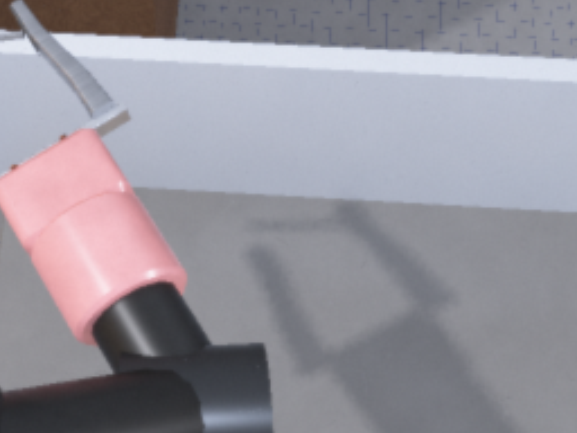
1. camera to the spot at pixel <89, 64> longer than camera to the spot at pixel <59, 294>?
Yes
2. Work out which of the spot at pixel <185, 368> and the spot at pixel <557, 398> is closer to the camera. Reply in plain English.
I'd say the spot at pixel <185, 368>.
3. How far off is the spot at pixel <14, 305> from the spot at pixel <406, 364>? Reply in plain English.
roughly 14.0 in
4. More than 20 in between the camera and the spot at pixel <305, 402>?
Yes
